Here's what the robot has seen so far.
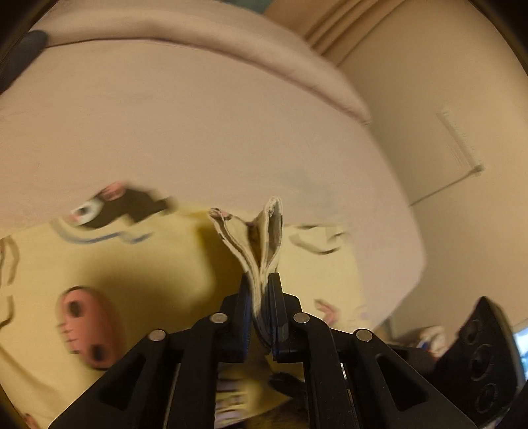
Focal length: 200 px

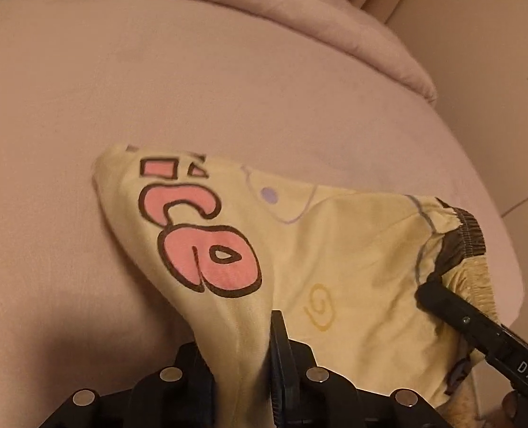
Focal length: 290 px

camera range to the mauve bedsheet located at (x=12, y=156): 0.140 m
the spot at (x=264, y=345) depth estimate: 0.092 m
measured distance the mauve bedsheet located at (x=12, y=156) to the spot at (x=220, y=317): 0.180 m
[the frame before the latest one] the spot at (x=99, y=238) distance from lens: 0.111 m
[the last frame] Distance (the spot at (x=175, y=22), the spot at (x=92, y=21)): 0.123 m
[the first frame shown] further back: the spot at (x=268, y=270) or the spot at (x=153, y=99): the spot at (x=153, y=99)
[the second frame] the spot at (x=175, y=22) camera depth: 0.344 m
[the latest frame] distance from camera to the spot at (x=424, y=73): 0.717 m
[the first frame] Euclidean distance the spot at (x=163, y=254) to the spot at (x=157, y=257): 0.005 m
